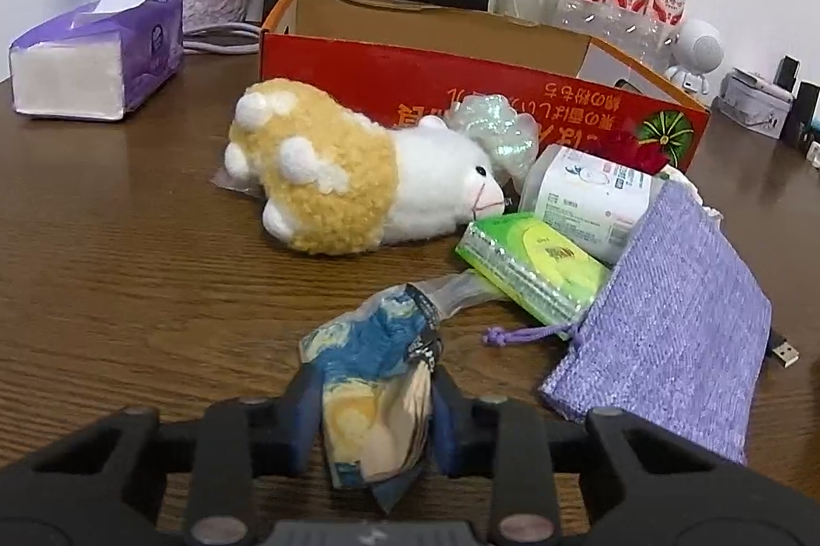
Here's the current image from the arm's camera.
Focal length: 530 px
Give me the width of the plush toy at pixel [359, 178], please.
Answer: 5.9 centimetres
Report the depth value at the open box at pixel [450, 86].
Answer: 31.1 centimetres
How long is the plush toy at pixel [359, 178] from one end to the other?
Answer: 13.1 centimetres
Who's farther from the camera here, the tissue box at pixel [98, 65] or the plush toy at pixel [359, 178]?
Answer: The tissue box
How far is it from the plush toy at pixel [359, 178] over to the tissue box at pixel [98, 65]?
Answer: 22.6 centimetres
